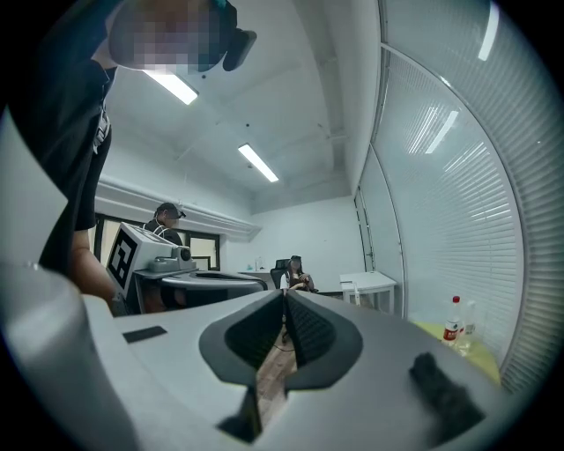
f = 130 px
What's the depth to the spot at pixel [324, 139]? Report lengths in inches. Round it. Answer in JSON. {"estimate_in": 87}
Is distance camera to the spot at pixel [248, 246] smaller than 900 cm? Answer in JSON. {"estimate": true}
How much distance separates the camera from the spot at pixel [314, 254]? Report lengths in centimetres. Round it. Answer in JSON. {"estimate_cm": 340}
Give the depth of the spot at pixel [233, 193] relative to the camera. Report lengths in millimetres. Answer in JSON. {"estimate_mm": 3567}
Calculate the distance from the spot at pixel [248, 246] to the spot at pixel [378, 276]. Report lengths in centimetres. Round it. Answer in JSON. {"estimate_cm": 353}
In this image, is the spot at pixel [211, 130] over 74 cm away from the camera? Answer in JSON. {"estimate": true}
